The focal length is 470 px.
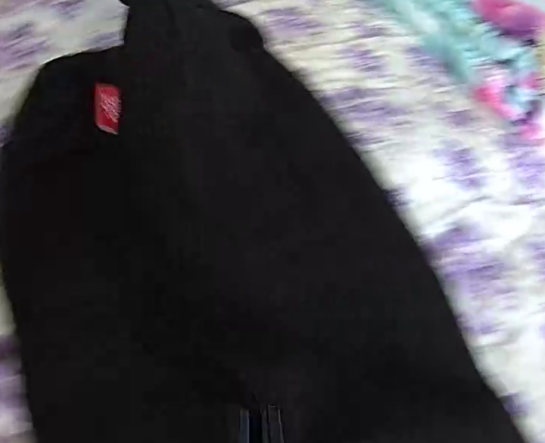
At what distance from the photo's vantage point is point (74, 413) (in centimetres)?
16.9

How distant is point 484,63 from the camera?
423 mm

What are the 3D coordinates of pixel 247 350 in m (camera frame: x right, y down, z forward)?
(-0.010, 0.055, 0.194)

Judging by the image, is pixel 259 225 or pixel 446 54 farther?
pixel 446 54

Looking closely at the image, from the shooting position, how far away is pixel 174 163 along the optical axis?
0.238 metres

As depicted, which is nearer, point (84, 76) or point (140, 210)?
point (140, 210)

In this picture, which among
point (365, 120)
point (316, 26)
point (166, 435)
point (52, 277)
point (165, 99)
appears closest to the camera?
point (166, 435)

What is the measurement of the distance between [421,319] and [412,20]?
41.5 centimetres

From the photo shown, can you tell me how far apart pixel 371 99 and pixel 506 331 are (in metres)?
0.211

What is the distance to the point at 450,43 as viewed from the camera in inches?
18.17

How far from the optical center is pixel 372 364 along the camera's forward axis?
0.204m

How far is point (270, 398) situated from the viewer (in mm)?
182

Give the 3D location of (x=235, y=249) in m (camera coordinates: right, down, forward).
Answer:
(-0.017, 0.013, 0.222)

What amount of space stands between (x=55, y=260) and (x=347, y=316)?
0.478 feet

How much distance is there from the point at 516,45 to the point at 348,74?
0.588 feet

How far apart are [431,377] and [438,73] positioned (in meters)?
0.343

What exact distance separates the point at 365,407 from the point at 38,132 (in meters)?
0.241

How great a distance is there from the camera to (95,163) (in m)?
0.247

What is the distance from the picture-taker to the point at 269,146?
276 mm

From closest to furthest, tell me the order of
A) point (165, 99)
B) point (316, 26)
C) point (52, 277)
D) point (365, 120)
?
point (52, 277), point (165, 99), point (365, 120), point (316, 26)

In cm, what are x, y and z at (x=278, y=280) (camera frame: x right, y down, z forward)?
(0.3, 2.8, 21.9)

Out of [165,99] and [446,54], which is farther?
[446,54]

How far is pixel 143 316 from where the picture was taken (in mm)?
197
